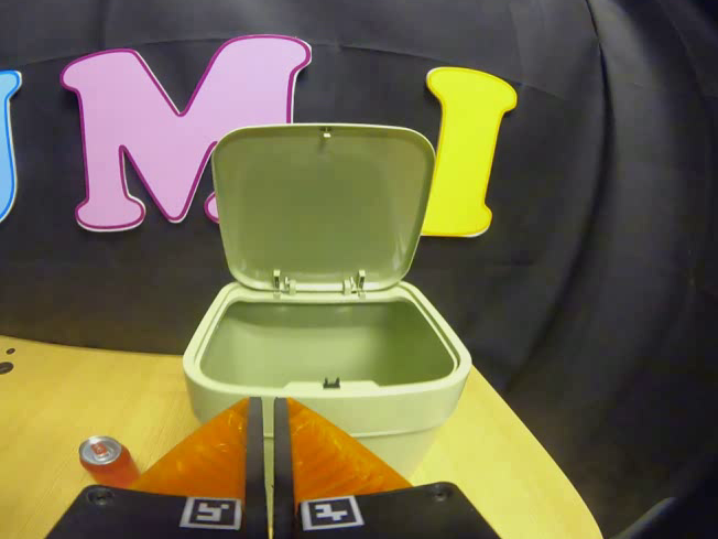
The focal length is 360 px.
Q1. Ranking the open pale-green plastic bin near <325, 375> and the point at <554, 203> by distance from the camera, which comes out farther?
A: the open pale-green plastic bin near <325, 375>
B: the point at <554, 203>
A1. B

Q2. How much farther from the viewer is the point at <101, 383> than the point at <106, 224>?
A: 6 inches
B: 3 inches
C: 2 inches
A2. B

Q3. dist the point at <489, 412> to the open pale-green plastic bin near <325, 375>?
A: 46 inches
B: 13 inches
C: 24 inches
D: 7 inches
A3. B

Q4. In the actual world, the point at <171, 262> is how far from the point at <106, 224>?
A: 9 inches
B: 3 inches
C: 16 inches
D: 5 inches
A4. D

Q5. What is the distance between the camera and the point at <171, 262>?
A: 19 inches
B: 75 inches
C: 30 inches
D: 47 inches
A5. A

